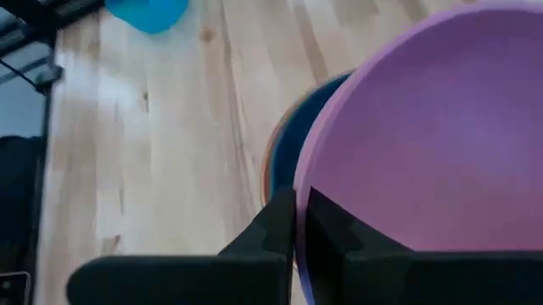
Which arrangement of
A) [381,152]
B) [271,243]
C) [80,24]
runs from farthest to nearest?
[80,24] > [381,152] > [271,243]

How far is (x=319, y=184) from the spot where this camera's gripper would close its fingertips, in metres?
0.011

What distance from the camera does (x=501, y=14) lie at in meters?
0.097

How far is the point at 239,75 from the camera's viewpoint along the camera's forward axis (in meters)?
0.332

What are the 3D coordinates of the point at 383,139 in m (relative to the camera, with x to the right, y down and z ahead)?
(0.048, -0.006, 0.119)

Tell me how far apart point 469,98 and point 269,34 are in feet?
0.861

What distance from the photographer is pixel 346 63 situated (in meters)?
0.293

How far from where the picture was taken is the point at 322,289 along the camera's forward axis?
0.236 feet

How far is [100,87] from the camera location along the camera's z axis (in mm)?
407

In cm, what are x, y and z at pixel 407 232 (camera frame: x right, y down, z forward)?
(6.4, 3.8, 12.8)

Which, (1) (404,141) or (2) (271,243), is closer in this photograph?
(2) (271,243)

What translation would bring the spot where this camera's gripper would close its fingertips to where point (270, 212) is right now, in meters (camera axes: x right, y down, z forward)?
(-0.011, -0.001, -0.029)

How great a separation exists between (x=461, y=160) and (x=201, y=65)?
31.2 centimetres

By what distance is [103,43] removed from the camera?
0.433m

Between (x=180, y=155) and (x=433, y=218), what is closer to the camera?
(x=433, y=218)

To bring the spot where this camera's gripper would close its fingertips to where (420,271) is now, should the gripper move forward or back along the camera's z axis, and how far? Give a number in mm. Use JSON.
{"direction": "back", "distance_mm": 74}

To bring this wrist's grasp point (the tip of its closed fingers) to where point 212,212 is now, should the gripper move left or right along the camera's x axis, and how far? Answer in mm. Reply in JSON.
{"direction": "left", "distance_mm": 73}

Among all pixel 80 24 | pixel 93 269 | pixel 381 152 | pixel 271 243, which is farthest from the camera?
pixel 80 24

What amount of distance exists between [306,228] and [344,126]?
0.047 metres

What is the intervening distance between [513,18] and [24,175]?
554mm

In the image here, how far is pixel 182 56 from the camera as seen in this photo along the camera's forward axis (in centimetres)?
37.1

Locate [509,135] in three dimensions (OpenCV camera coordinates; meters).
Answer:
(0.109, -0.007, 0.125)

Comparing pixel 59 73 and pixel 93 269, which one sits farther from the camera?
pixel 59 73

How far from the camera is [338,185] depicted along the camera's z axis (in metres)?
0.116

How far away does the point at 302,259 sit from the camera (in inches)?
3.45

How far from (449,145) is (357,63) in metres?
0.187

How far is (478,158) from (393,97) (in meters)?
0.055
